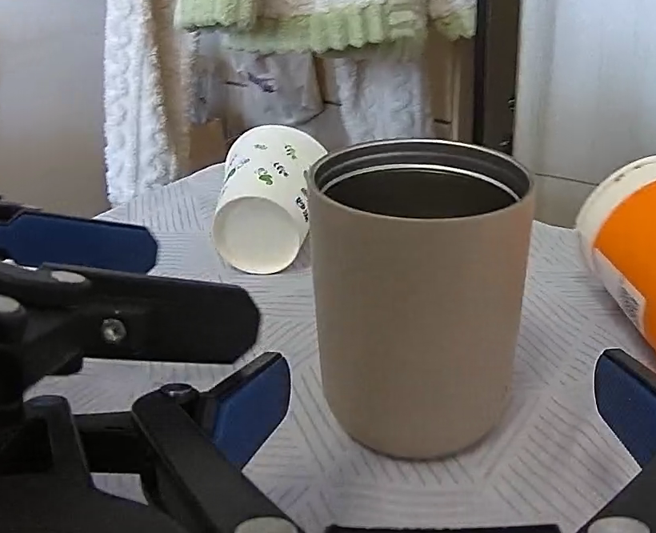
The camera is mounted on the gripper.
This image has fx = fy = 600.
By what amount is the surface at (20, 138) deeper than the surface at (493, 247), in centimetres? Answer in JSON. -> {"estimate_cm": 110.6}
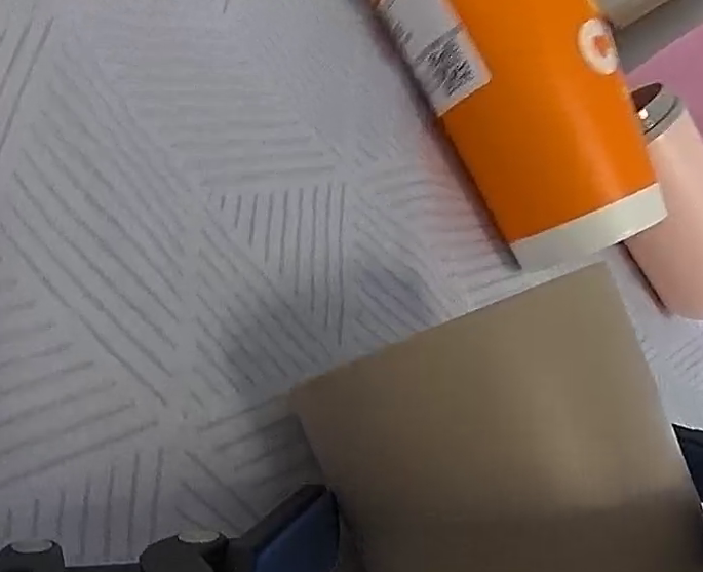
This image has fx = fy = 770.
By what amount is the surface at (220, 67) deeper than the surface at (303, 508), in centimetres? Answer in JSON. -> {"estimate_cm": 8.0}
